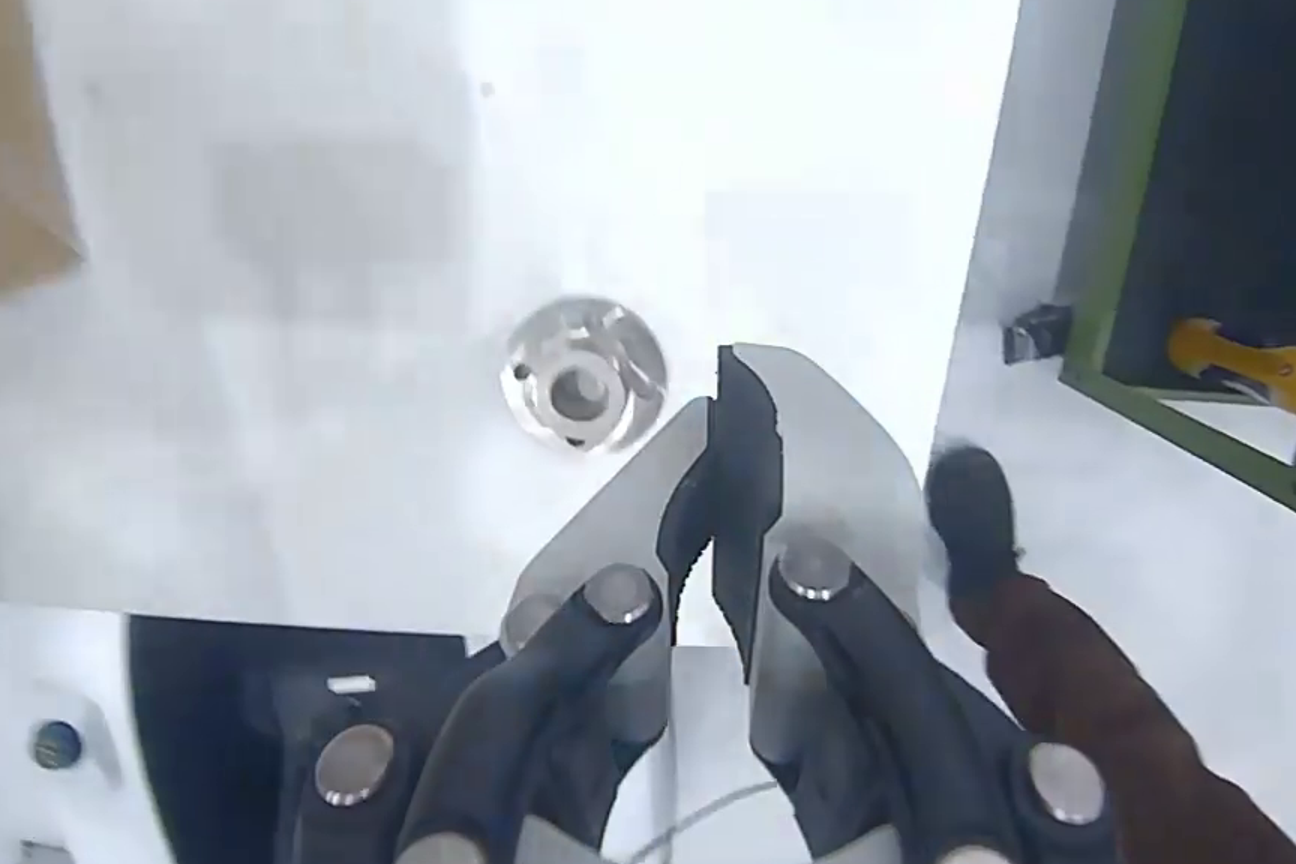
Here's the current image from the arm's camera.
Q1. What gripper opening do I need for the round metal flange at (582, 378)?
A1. Maybe 5.7 centimeters.

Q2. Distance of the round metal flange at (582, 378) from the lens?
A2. Somewhere near 23.6 centimeters.

